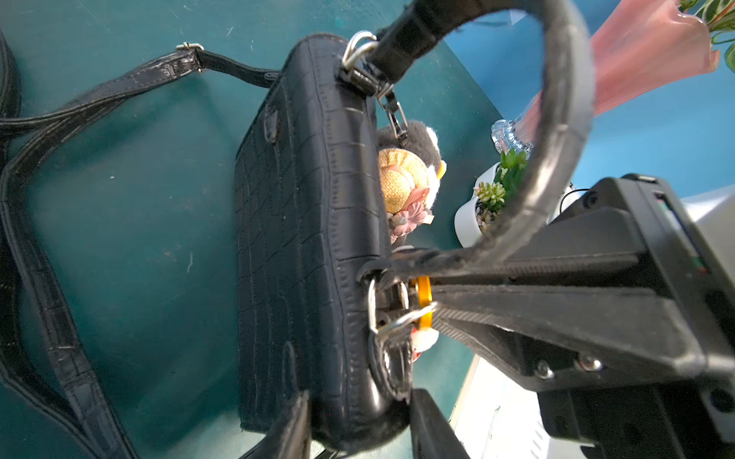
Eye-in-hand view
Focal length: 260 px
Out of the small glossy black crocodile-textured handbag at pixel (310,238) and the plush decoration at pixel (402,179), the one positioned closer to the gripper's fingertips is the small glossy black crocodile-textured handbag.
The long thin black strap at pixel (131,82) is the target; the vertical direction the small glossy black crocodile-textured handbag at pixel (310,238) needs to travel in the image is up.
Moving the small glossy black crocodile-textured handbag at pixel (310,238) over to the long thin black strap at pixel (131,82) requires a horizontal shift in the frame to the left.
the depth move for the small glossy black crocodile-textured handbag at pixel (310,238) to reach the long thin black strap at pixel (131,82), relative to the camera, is farther
